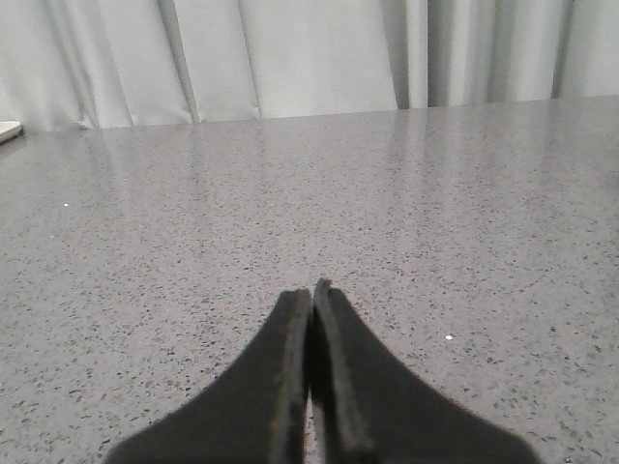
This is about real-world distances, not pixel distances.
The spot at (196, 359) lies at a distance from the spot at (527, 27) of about 24.5 inches.
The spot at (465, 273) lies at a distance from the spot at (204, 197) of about 9.3 inches.
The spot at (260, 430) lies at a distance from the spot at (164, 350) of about 7.5 inches.
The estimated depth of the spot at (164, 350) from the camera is 9.3 inches.
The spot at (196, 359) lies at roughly 9.0 inches from the camera.
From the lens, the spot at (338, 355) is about 3.4 inches away.
